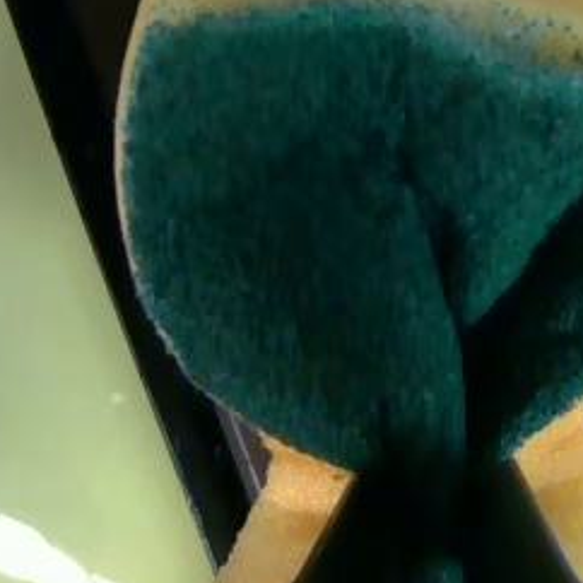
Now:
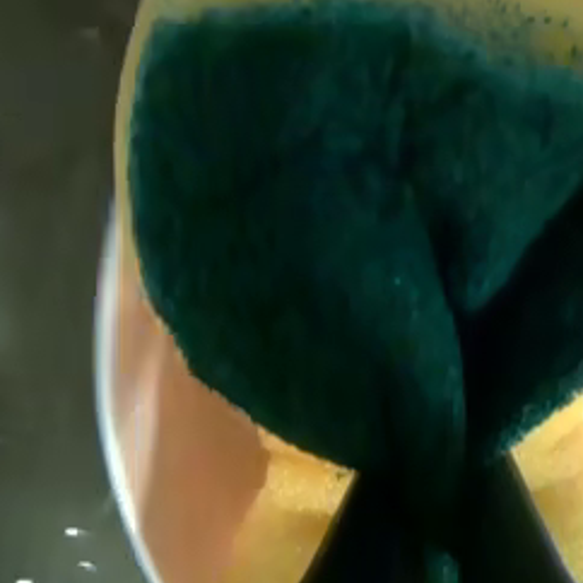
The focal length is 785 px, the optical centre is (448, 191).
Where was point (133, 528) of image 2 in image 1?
hidden
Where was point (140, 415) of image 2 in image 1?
hidden
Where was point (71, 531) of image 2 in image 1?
hidden
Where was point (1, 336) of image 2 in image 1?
hidden
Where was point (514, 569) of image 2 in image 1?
on the gripper
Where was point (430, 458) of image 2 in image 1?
on the gripper
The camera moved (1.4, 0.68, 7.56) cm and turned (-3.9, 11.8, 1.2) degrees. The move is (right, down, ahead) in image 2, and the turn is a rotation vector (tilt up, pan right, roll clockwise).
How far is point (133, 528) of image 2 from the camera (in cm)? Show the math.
Match in image 1: hidden, so can't triangulate
Depth ≈ 12.6 cm
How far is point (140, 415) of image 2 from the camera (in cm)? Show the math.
Match in image 1: hidden, so can't triangulate
Depth ≈ 12.2 cm
